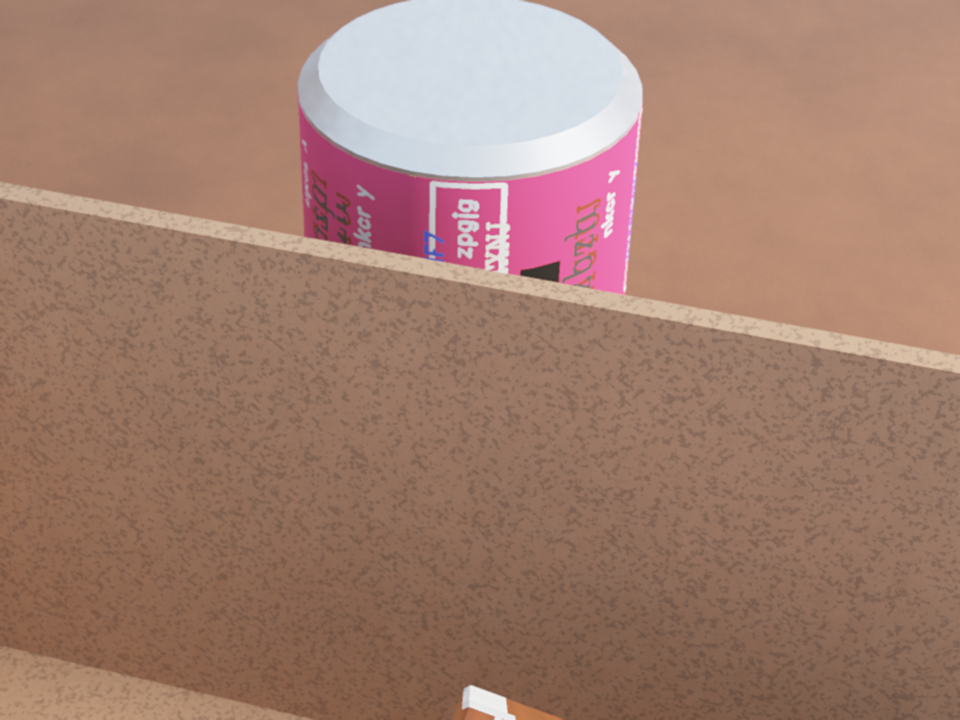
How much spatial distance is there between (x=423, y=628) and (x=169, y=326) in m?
0.077

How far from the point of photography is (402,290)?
29.4 cm

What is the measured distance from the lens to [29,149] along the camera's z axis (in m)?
0.543

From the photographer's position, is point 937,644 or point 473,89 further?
point 473,89

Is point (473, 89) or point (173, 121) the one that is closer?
point (473, 89)

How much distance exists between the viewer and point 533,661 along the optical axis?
1.114 feet

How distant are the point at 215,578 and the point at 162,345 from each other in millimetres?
57

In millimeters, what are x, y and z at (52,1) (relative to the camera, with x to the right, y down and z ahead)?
(-147, -124, 619)

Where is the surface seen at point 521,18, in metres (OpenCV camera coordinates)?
(0.008, -0.068, 0.357)

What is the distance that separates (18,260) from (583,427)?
103 millimetres

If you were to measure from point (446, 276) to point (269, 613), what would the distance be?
95 mm

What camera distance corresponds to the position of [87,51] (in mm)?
592

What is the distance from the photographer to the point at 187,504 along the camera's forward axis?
339 mm

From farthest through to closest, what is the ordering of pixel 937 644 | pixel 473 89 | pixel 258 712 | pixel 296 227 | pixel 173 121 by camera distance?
pixel 173 121 → pixel 296 227 → pixel 258 712 → pixel 473 89 → pixel 937 644

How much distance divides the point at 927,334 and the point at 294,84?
22.0cm

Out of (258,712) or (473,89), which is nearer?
(473,89)

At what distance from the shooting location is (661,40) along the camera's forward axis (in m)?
0.607

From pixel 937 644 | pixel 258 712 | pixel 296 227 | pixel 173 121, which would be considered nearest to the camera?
pixel 937 644

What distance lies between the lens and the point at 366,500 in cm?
32.6

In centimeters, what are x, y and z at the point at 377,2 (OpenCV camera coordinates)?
(-3.6, -12.4, 62.4)

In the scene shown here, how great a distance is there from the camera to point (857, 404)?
283mm

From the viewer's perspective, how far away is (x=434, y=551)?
1.079 feet

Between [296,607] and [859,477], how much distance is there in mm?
116
